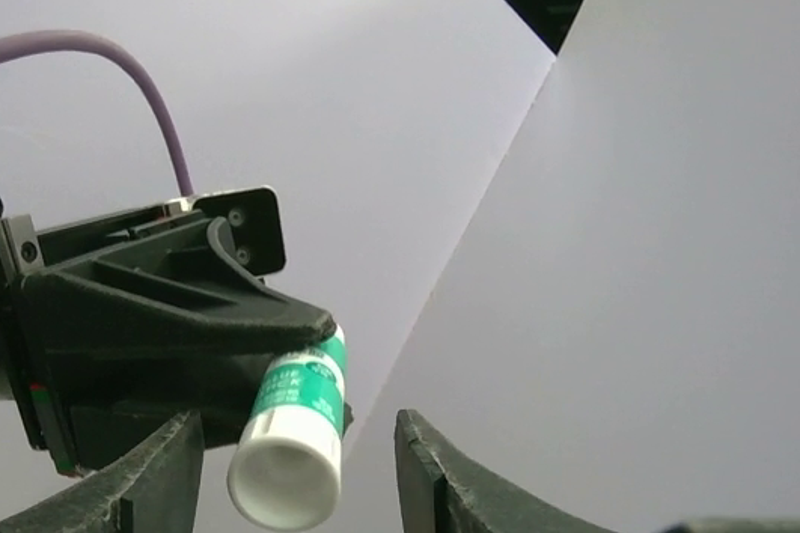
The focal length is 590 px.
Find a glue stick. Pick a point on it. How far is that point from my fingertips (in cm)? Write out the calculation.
Where the fingertips would meet: at (302, 425), depth ≈ 14.9 cm
Glue stick: at (285, 464), depth ≈ 10.1 cm
Ahead = object depth - fingertip depth = 10.1 - 14.9 = -4.8 cm
Right of the fingertips ≈ -0.1 cm
Down from the fingertips ≈ 0.0 cm
Total distance = √(ahead² + right² + down²) = √((-4.8)² + (-0.1)² + 0.0²) = 4.8 cm
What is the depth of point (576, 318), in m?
0.678
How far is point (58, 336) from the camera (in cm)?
15.8
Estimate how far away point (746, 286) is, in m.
0.555
